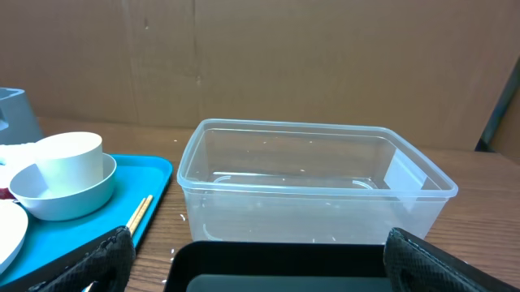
What's the camera depth reading for the bowl at [53, 207]? Reply in plain English.
=> The estimated depth of the bowl at [53, 207] from the camera is 30.9cm.
how far from the white cup are the gripper tips right now
Reply in plain English.
=> The distance separating the white cup from the fingertips is 34.8cm.
Can you tell me the distance from the gripper's fingers to the teal tray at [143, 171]? Reply in plain English.
=> Distance from the claw tips to the teal tray is estimated at 40.5cm.
Is the bowl at [53, 207] on the gripper's right or left side? Reply in plain English.
=> Relative to the end effector, the bowl at [53, 207] falls on the left.
